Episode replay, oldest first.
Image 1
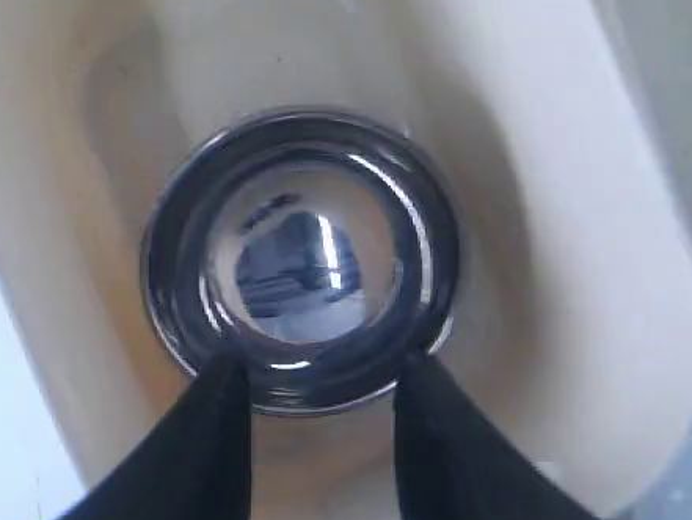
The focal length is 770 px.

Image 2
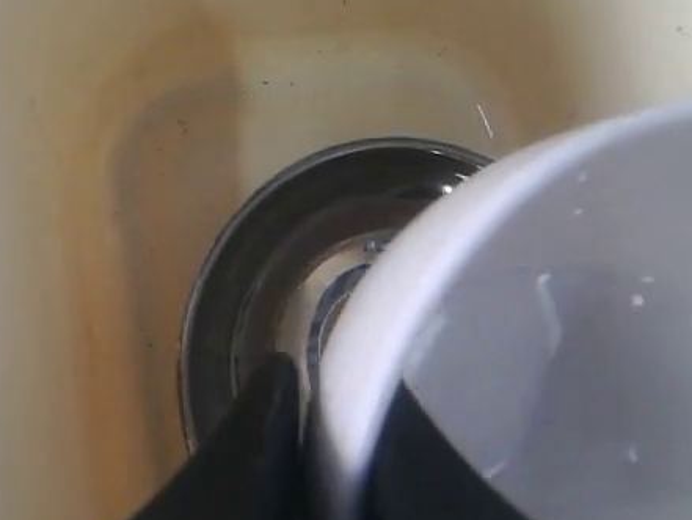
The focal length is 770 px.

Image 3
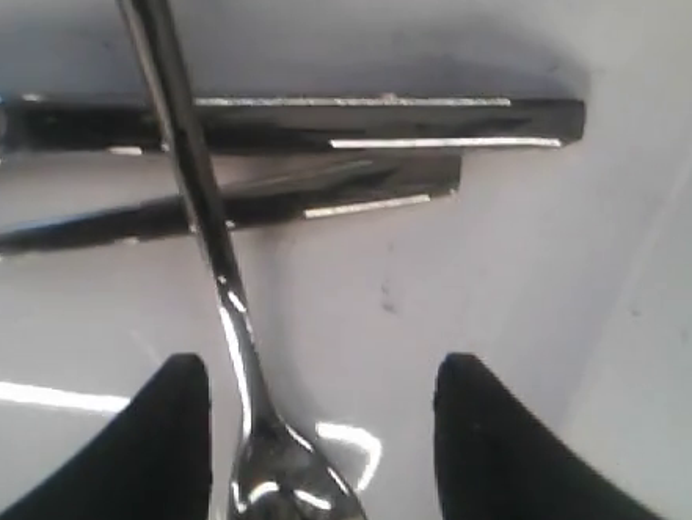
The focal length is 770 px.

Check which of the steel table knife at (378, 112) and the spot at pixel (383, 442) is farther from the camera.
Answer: Probably the spot at pixel (383, 442).
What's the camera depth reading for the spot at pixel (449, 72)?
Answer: 14.4 centimetres or so.
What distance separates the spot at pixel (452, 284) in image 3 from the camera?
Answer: It's 16.0 centimetres away.
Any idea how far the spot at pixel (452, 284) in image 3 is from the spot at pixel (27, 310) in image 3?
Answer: Estimated: 8.2 centimetres.
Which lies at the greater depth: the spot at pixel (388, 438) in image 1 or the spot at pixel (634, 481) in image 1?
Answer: That would be the spot at pixel (388, 438) in image 1.
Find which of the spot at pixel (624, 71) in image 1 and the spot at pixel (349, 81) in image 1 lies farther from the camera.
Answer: It would be the spot at pixel (349, 81) in image 1.
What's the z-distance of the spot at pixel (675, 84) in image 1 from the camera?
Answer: It's roughly 38.6 centimetres from the lens.
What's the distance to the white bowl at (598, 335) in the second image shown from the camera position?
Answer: I'd say 16.0 centimetres.
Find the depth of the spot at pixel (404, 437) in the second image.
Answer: I'd estimate 9.1 centimetres.
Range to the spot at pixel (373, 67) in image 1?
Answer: The camera is 35.7 centimetres from the spot at pixel (373, 67) in image 1.
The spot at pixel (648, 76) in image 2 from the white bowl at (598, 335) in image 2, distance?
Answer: 8.8 centimetres or so.
